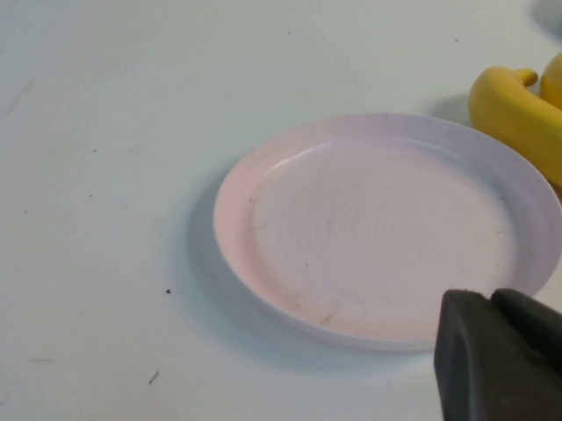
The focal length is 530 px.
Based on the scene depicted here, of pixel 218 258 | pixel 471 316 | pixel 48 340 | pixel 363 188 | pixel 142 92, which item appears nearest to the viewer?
pixel 471 316

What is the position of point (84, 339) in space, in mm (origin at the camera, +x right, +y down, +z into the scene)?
(-93, 59, 256)

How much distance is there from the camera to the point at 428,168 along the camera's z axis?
1.092 feet

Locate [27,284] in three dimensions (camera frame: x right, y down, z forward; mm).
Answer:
(-133, 36, 286)

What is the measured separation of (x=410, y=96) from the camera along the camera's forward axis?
40.5 centimetres

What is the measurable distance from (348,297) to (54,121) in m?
0.28

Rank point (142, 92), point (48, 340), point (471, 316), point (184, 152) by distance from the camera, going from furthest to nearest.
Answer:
point (142, 92) → point (184, 152) → point (48, 340) → point (471, 316)

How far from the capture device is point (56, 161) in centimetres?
37.0

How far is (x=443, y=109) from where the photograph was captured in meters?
0.39

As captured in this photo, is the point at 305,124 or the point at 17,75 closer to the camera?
the point at 305,124

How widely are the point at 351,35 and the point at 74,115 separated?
25.5 centimetres

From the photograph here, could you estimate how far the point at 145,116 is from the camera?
0.41m

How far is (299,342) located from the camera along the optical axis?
248 mm

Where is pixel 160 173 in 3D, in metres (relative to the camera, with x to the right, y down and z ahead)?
(-0.078, -0.030, 0.353)

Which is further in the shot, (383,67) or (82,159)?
(383,67)

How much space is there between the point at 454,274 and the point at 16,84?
0.39m

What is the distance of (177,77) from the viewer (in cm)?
45.3

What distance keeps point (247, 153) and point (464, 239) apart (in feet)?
0.51

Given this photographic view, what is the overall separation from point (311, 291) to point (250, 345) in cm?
4.2

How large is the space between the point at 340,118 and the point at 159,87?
0.17 m

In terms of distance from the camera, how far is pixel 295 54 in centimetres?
47.1

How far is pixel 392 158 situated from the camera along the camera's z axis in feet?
1.13
